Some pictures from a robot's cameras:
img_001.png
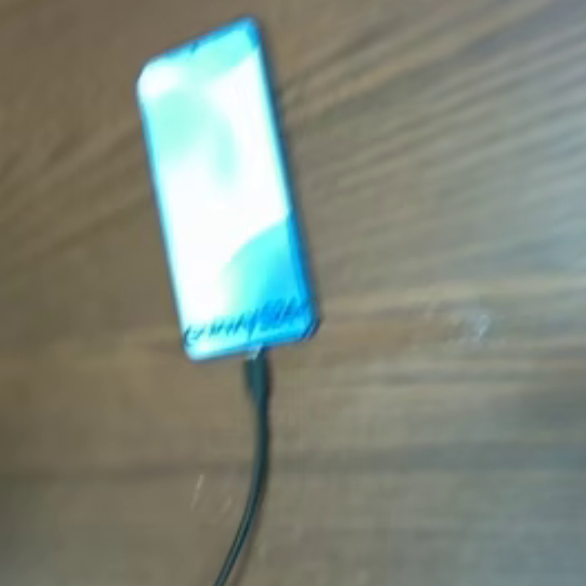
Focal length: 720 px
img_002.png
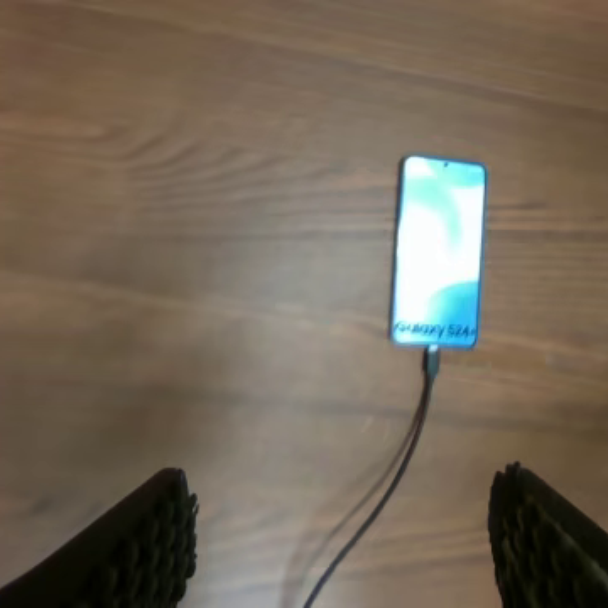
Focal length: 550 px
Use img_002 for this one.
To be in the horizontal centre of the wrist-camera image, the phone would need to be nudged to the left.
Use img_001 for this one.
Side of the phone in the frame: left.
